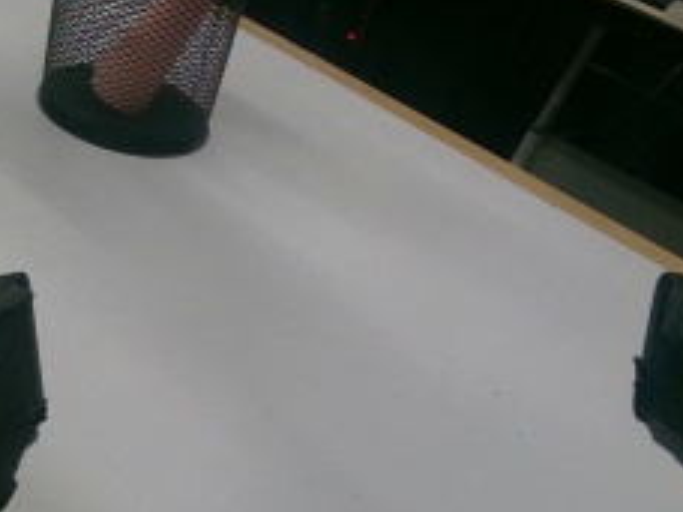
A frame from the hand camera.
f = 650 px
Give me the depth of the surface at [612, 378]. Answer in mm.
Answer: 285 mm.
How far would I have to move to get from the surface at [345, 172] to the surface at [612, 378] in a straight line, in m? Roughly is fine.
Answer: 0.16 m.
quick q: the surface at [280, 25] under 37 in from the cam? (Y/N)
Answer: N.
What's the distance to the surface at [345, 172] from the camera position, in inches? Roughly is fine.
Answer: 14 in.
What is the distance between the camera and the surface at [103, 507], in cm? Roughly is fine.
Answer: 15 cm.
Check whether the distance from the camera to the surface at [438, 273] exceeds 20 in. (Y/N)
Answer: N.
